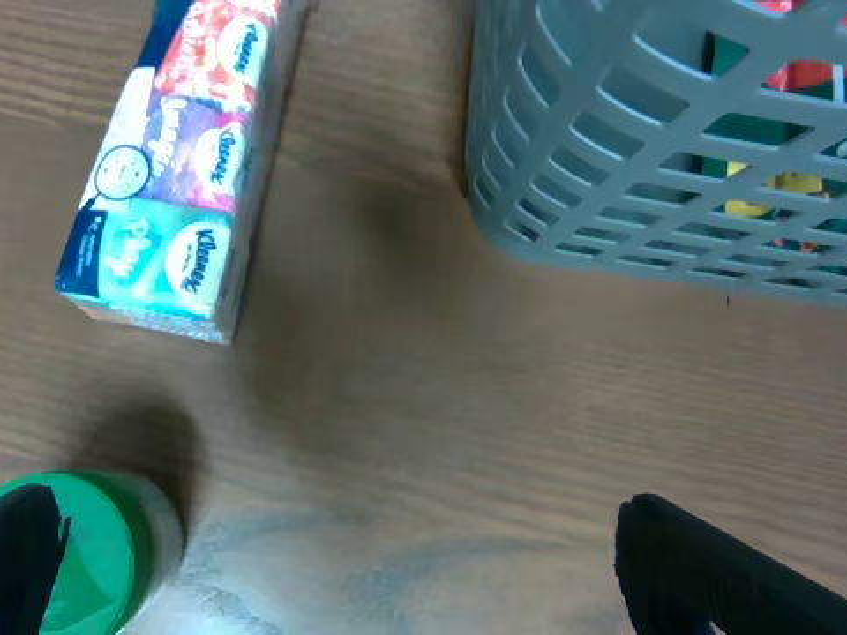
> Relative to the hand, does the long tissue pack at (150, 274) fall on the left or right?
A. left B. right
A
> Forward distance along the tool axis, fingertips to the long tissue pack at (150, 274)?
A. 0.090 metres B. 0.167 metres
B
